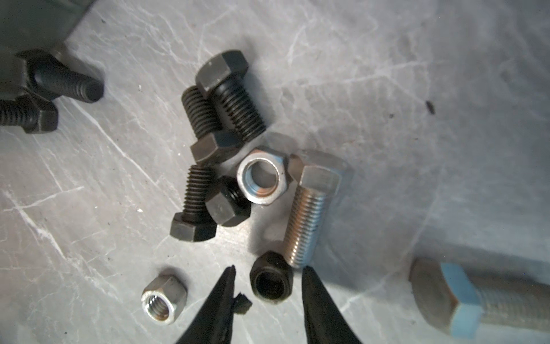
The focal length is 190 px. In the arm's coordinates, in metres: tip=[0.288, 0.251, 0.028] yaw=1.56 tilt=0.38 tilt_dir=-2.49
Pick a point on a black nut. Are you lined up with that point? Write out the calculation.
Black nut: at (272, 271)
Where the gripper would land: (268, 272)
Offset right in the image ≈ 0.002 m
Offset up in the image ≈ 0.001 m
Image right, in the arm's axes = (cos(yaw), sin(yaw)) = (cos(1.56), sin(1.56)) = (0.011, 1.000)
Image up, in the arm's axes = (-sin(yaw), cos(yaw)) = (-1.000, 0.011)
Move = offset right * image right + offset up * image up = 0.002 * (0.011, 1.000) + 0.001 * (-1.000, 0.011) = (-0.001, 0.002) m
Goal = tip + move = (0.288, 0.251) + (-0.001, 0.002) = (0.287, 0.253) m
Length of the move = sqrt((-0.001)^2 + 0.002^2) = 0.002 m
Lined up (within 0.02 m)? 0.002 < 0.02, so yes
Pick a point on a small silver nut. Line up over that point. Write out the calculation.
Small silver nut: at (165, 293)
Where the gripper would land: (268, 272)
Offset right in the image ≈ -0.064 m
Offset up in the image ≈ -0.024 m
Image right, in the arm's axes = (cos(yaw), sin(yaw)) = (cos(1.56), sin(1.56)) = (0.011, 1.000)
Image up, in the arm's axes = (-sin(yaw), cos(yaw)) = (-1.000, 0.011)
Move = offset right * image right + offset up * image up = -0.064 * (0.011, 1.000) + (-0.024) * (-1.000, 0.011) = (0.023, -0.064) m
Goal = tip + move = (0.288, 0.251) + (0.023, -0.064) = (0.311, 0.187) m
Length of the move = sqrt(0.023^2 + (-0.064)^2) = 0.068 m
Lined up to begin with (within 0.02 m)? 0.068 >= 0.02, so no
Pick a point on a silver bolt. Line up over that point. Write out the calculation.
Silver bolt: at (319, 171)
Where the gripper would land: (268, 272)
Offset right in the image ≈ 0.022 m
Offset up in the image ≈ 0.051 m
Image right, in the arm's axes = (cos(yaw), sin(yaw)) = (cos(1.56), sin(1.56)) = (0.011, 1.000)
Image up, in the arm's axes = (-sin(yaw), cos(yaw)) = (-1.000, 0.011)
Move = offset right * image right + offset up * image up = 0.022 * (0.011, 1.000) + 0.051 * (-1.000, 0.011) = (-0.051, 0.023) m
Goal = tip + move = (0.288, 0.251) + (-0.051, 0.023) = (0.237, 0.274) m
Length of the move = sqrt((-0.051)^2 + 0.023^2) = 0.056 m
Lined up to begin with (within 0.02 m)? 0.056 >= 0.02, so no
